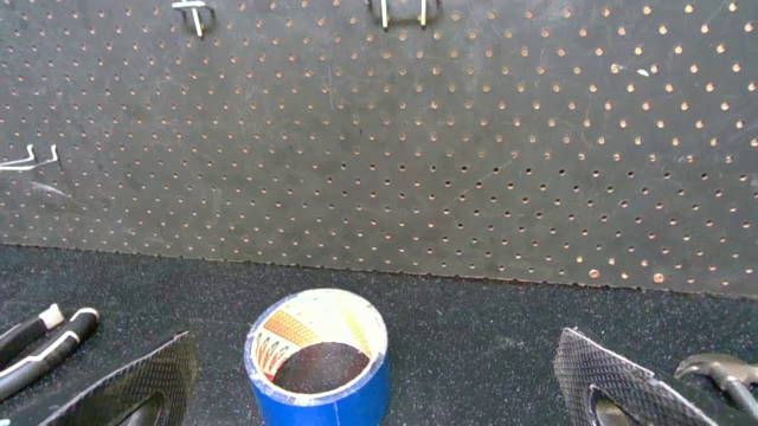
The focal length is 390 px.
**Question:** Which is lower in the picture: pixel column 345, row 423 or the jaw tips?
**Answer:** Pixel column 345, row 423

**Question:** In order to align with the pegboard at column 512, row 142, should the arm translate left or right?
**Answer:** right

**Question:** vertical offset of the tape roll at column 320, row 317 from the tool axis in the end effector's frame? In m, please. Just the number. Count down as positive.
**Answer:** 0.123

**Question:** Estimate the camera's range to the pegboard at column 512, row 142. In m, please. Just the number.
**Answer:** 0.301

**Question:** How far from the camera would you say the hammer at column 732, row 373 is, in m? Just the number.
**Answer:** 0.236

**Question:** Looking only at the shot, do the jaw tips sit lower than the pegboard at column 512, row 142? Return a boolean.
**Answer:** True

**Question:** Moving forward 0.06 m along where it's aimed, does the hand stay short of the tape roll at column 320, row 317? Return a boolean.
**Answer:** True

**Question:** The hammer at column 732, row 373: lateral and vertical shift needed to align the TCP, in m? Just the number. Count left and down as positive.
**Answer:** [-0.216, 0.123]

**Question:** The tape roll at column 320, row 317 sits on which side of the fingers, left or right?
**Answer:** left

